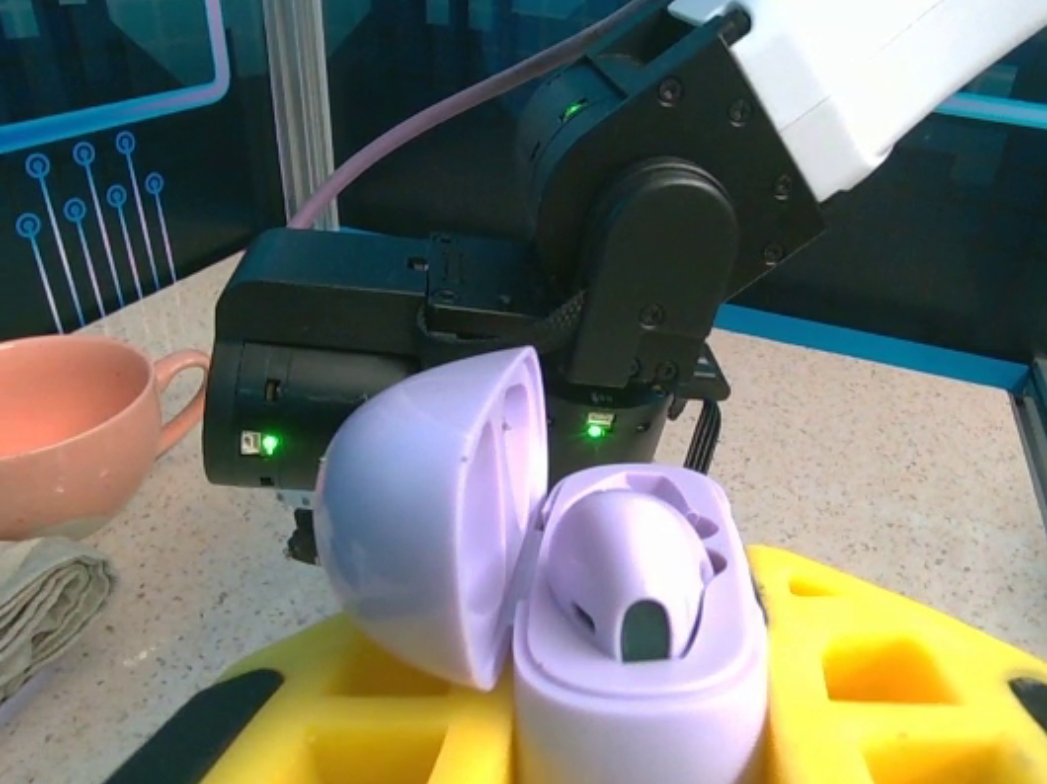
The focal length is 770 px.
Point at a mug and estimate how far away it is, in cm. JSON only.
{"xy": [85, 474], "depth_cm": 36.8}
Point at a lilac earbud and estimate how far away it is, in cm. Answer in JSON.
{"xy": [629, 569], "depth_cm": 5.8}
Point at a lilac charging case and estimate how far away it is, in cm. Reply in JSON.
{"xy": [463, 567], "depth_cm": 5.5}
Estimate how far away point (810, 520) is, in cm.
46.7
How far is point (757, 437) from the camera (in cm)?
53.8
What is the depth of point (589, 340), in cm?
17.6
